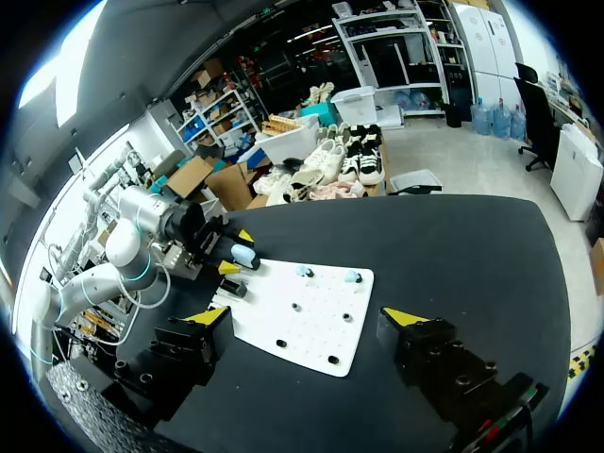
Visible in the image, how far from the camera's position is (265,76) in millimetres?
2806

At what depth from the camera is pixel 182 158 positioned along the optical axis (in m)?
3.102

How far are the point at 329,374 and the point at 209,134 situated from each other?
4711mm

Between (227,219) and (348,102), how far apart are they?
1098 mm

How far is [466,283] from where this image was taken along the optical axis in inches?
8.10

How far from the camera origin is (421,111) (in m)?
2.027

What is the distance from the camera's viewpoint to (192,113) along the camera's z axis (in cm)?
321.2

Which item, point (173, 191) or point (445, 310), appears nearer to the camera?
point (445, 310)

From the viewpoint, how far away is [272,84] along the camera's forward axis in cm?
293.0

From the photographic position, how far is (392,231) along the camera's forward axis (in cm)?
32.0

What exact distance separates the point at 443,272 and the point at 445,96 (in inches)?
116.33

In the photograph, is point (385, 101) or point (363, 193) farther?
point (385, 101)

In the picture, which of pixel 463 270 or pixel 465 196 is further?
pixel 465 196

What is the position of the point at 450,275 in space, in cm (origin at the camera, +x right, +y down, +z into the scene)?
(20.6, 5.4, 22.6)

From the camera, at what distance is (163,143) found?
354.1 cm

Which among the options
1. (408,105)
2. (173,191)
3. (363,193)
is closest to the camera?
(363,193)

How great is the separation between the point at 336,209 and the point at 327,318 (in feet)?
0.761

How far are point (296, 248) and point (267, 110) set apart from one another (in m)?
3.630

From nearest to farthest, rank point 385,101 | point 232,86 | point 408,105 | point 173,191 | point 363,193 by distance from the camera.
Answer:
point 363,193, point 173,191, point 408,105, point 385,101, point 232,86

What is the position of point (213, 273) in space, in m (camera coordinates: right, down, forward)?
(-0.224, 0.088, 0.441)

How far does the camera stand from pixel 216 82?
2508mm

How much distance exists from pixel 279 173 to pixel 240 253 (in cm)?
84.3

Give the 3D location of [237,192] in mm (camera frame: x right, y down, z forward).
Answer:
(-595, -389, 1620)
